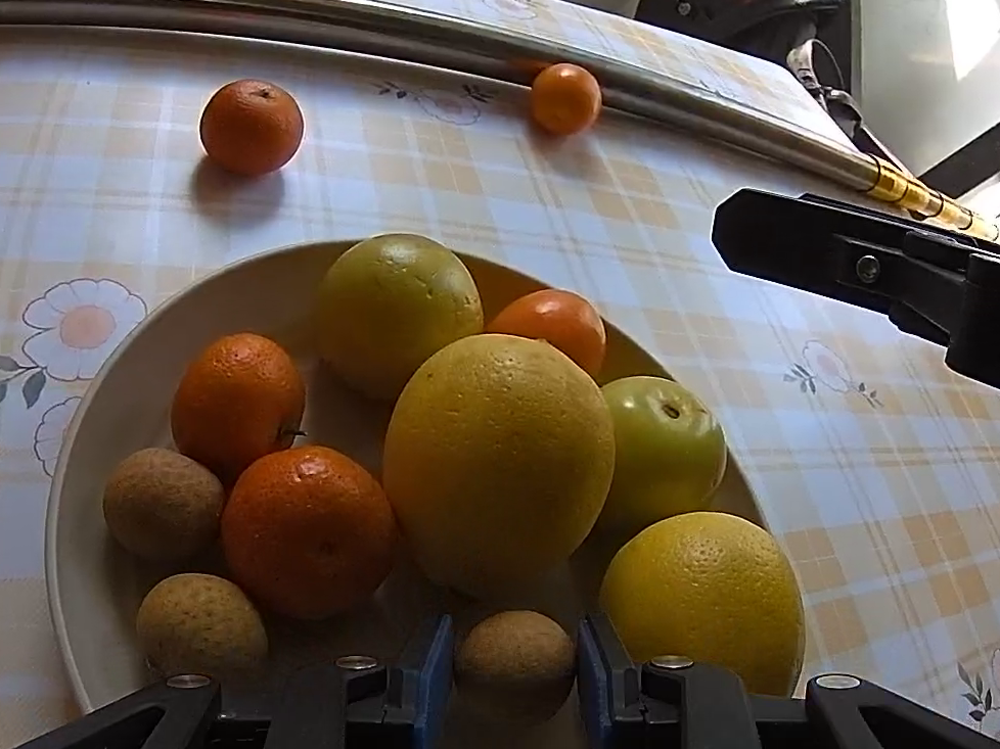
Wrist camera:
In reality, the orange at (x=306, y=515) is 4cm wide.
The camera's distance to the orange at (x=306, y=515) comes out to 16cm.
